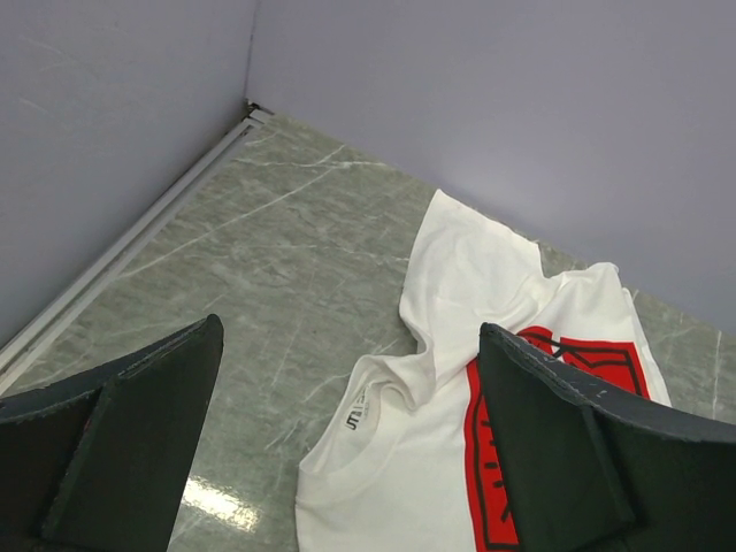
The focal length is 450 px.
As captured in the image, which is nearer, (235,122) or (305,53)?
(305,53)

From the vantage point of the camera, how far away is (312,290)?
514 mm

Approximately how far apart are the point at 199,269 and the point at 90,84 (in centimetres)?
19.6

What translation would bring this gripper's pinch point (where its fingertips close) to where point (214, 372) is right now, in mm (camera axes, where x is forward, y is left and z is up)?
(-5, 43, -12)

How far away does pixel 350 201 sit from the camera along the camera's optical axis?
2.023 feet

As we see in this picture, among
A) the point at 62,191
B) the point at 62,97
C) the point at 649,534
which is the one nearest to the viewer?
the point at 649,534

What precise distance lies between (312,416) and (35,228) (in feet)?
0.981

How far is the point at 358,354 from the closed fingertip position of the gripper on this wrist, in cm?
34.1

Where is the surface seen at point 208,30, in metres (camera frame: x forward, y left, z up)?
(0.512, 0.181, 0.286)

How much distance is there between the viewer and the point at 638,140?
0.557 meters

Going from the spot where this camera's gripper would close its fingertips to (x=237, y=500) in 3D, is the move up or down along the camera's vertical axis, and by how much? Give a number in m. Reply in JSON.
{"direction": "down", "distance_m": 0.166}

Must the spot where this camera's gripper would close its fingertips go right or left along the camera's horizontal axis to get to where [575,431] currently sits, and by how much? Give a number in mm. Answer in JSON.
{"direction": "right", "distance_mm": 43}

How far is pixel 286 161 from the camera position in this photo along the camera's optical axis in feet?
2.055

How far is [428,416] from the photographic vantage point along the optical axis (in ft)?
1.530

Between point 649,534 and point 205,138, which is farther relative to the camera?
point 205,138

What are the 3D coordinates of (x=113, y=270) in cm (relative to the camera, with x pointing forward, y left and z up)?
(45.7, 25.9, 0.8)

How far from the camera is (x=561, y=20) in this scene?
0.497m

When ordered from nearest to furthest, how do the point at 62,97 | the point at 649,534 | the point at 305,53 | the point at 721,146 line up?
the point at 649,534, the point at 62,97, the point at 721,146, the point at 305,53

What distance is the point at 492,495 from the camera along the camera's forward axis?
0.436m

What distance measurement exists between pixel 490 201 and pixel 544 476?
0.629 m

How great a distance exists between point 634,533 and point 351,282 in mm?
476

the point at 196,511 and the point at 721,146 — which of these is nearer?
the point at 196,511

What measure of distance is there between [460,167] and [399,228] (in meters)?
0.141

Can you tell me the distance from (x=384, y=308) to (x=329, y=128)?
12.47 inches

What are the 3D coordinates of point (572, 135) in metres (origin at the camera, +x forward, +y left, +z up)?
(0.579, -0.266, 0.186)

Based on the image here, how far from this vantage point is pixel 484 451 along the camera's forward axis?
460 mm

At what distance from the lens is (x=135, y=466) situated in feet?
0.314
